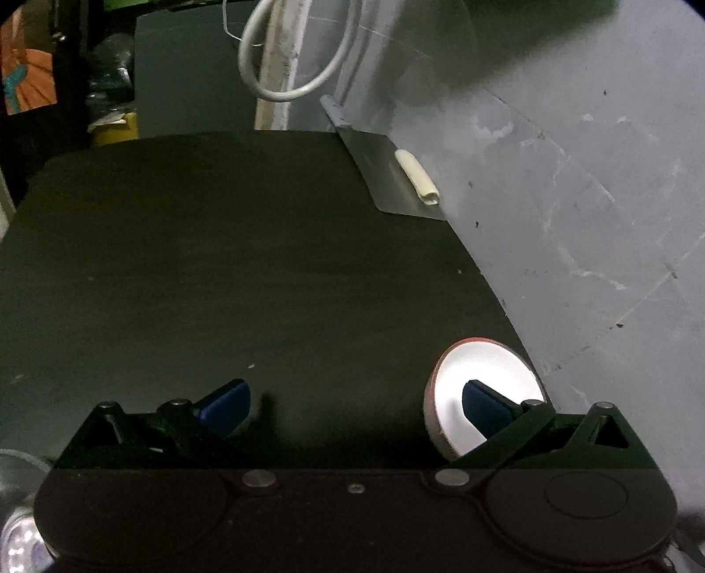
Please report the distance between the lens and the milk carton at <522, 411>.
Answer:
Not found
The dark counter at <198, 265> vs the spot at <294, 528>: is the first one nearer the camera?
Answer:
No
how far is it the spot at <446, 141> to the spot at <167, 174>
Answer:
292 mm
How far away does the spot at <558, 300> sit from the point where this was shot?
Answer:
222 mm
